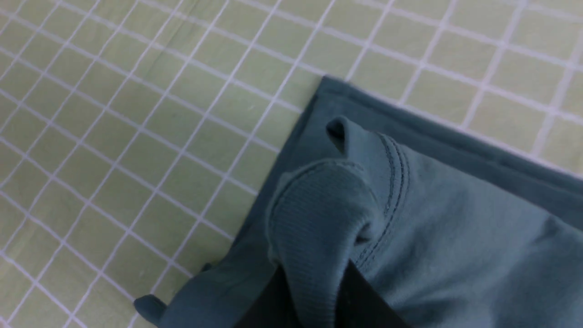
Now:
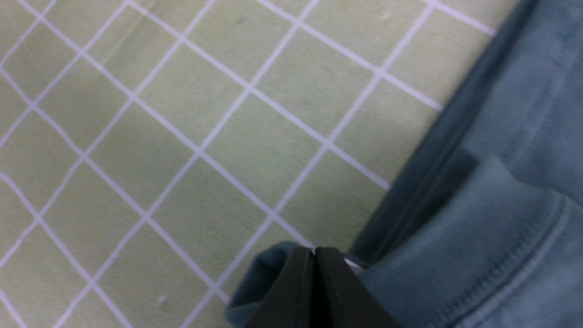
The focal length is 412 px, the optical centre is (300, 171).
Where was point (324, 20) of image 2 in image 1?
[220, 111]
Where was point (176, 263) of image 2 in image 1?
[147, 257]
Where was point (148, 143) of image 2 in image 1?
[125, 191]
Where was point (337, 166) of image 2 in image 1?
[230, 192]
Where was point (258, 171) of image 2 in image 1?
[189, 200]
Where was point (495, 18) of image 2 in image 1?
[304, 106]
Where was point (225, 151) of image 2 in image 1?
[170, 191]
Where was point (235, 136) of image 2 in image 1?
[175, 182]
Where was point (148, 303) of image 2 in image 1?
[133, 281]
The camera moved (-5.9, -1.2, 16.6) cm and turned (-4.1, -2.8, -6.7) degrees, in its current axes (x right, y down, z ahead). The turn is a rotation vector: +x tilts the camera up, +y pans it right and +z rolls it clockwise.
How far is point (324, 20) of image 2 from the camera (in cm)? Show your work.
Same point in image 1: (220, 111)
Lens distortion: small
Corrected for the turn = (220, 111) rotated by (4.1, 2.8, 6.7) degrees = (249, 73)
Parallax in x = 249 − 324 = -75 px
Pixels from centre = 249 − 300 = -51 px
Depth = (focal length × move right − pixels from centre × move ahead) ÷ parallax = (412 × (-5.9) − (-51) × 16.6) ÷ (-75) = (-2430.8 − (-846.6)) ÷ (-75) = -1584.2 ÷ (-75) = 21.1 cm
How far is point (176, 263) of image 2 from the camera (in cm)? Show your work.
Same point in image 1: (147, 257)
Lens distortion: small
Corrected for the turn = (147, 257) rotated by (4.1, 2.8, 6.7) degrees = (164, 209)
Parallax in y = 209 − 263 = -54 px
Pixels from centre = 209 − 171 = 38 px
Depth = (focal length × move down − pixels from centre × move ahead) ÷ parallax = (412 × (-1.2) − 38 × 16.6) ÷ (-54) = (-494.4 − 630.8) ÷ (-54) = -1125.2 ÷ (-54) = 20.8 cm
